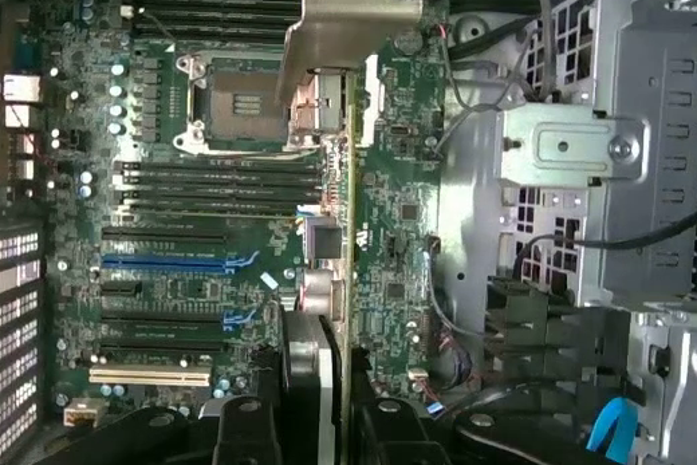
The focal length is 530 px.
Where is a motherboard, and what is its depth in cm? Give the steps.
Position in the image: (199, 198)
Opposite edges: (43, 194), (437, 194)
Size in pixels = 437 - 43 = 394 px
Physical size ≈ 28.4 cm
Distance from the camera = focal length × physical size / size in pixels = 530 × 28.4 / 394 = 38.2 cm
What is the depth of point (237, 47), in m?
0.38
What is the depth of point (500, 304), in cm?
34.1
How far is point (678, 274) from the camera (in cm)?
31.2
